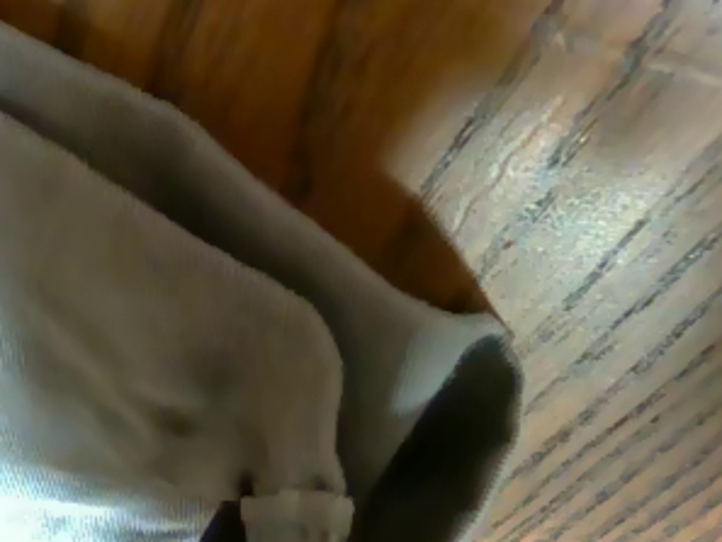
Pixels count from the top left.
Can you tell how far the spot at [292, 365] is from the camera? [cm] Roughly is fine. 7
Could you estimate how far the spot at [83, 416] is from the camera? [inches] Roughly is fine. 3
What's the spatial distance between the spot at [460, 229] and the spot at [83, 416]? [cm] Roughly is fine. 4
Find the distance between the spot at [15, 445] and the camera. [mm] 78
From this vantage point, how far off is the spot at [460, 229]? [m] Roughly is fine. 0.07
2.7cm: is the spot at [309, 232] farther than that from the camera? Yes
